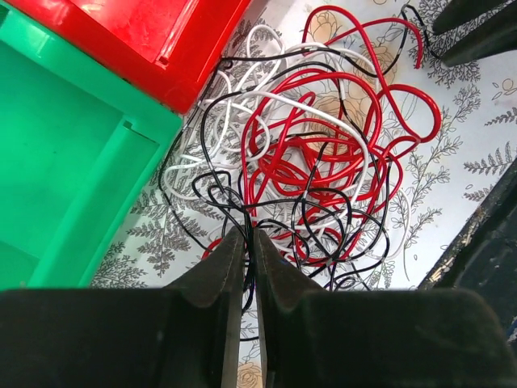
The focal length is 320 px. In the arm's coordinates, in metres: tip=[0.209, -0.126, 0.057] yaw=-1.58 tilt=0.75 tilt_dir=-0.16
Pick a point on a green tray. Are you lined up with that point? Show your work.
Green tray: at (85, 139)
Where the gripper would land, going straight down: (242, 221)
Offset right in the picture ≈ -0.084 m
Offset up in the picture ≈ 0.044 m
Picture right, in the arm's axes = (cos(yaw), sin(yaw)) = (cos(-1.58), sin(-1.58)) = (-0.009, -1.000)
Picture up, in the arm's axes = (-sin(yaw), cos(yaw)) = (1.000, -0.009)
Move = offset right × picture right + offset up × picture up = -0.084 × (-0.009, -1.000) + 0.044 × (1.000, -0.009) = (0.045, 0.084) m
Goal = tip + move = (0.209, -0.126) + (0.045, 0.084) = (0.254, -0.042) m
Length of the move = √(0.045² + 0.084²) = 0.095 m
Lined up (within 0.02 m)? 0.095 ≥ 0.02, so no
